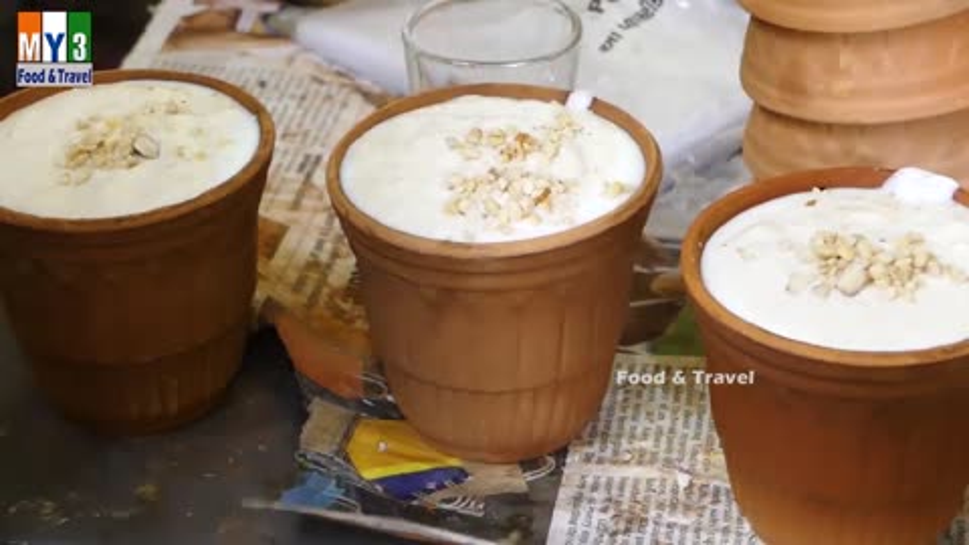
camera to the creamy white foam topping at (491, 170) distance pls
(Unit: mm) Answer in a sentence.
The creamy white foam topping at (491, 170) has a depth from the camera of 581 millimetres.
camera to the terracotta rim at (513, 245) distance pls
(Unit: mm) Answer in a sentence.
The terracotta rim at (513, 245) has a depth from the camera of 550 millimetres.
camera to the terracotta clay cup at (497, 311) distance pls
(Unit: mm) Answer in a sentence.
The terracotta clay cup at (497, 311) has a depth from the camera of 564 millimetres.
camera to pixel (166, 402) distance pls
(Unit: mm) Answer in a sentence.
Pixel (166, 402) has a depth from the camera of 629 millimetres.
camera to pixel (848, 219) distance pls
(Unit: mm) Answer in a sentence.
Pixel (848, 219) has a depth from the camera of 552 millimetres.
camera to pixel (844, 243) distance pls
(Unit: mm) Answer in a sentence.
Pixel (844, 243) has a depth from the camera of 536 millimetres.
